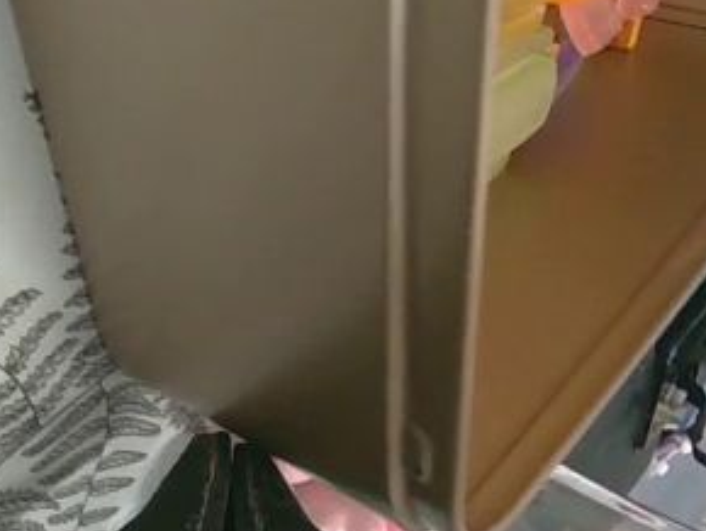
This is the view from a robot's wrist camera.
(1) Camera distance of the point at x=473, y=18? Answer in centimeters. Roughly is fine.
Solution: 7
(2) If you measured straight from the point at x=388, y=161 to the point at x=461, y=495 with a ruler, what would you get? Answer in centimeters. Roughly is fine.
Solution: 4
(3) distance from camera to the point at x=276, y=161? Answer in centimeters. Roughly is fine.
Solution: 9
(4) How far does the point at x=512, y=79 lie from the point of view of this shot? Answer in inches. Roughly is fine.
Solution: 7
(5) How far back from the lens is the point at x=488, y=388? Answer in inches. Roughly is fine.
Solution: 6
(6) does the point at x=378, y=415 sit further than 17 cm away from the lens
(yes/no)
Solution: no
